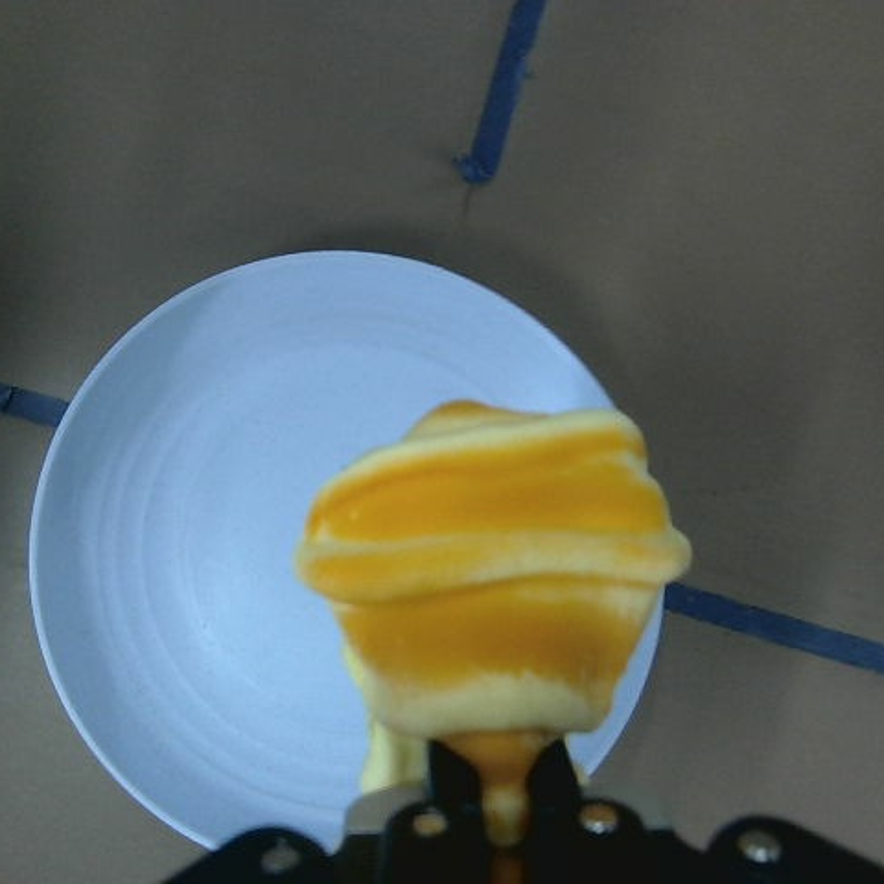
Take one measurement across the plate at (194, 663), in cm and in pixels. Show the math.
Real size ≈ 19.1 cm
Edge pixels: (112, 772), (425, 264)
Size in pixels = √((425 - 112)² + (772 - 264)²) = 597 px
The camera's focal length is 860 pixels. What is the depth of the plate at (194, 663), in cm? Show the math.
Distance from the camera = focal length × real size / size in pixels = 860 × 19.1 / 597 = 27.5 cm
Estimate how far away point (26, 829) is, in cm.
31.2
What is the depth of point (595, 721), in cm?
13.1
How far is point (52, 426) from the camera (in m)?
0.299
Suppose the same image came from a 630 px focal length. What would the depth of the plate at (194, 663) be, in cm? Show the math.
Distance from the camera = focal length × real size / size in pixels = 630 × 19.1 / 597 = 20.2 cm
